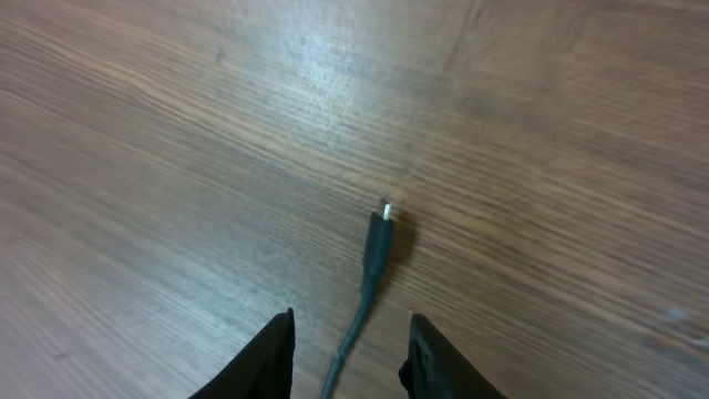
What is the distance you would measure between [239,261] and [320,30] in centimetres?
11.4

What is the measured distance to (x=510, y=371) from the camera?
13.7cm

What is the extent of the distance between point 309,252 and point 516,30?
0.405 feet

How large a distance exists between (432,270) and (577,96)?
0.276 feet

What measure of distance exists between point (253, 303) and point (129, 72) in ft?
0.476

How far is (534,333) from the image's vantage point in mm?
134

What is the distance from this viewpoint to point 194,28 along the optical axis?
7.25 inches

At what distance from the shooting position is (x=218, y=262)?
179 mm

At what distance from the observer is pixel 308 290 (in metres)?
0.163

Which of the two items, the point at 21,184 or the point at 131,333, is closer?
the point at 131,333

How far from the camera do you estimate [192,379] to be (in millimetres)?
184

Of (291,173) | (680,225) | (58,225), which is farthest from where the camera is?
(58,225)

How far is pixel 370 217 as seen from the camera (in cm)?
15.3

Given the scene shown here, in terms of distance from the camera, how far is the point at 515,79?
0.136 metres

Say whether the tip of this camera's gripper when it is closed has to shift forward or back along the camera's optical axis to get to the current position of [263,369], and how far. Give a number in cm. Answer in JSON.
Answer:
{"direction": "back", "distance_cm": 2.9}

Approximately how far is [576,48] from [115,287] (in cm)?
25.0

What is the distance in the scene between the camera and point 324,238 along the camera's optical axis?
0.161m

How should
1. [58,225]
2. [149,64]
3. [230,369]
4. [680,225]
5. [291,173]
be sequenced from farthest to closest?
1. [58,225]
2. [149,64]
3. [291,173]
4. [680,225]
5. [230,369]

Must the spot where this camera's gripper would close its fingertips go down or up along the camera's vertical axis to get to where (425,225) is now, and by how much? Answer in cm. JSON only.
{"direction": "up", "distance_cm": 2.4}

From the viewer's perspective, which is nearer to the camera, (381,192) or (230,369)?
(230,369)

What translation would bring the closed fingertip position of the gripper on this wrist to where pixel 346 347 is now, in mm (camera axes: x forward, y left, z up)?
(62, 2, -30)

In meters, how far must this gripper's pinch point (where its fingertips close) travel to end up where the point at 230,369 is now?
0.038

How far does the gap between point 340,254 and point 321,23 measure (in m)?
0.104

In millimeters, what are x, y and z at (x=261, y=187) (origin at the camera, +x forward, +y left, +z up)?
(171, 42, 5)

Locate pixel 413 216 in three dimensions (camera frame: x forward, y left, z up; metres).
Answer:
(0.148, -0.026, -0.007)

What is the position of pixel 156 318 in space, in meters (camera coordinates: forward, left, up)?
(0.192, 0.104, -0.065)
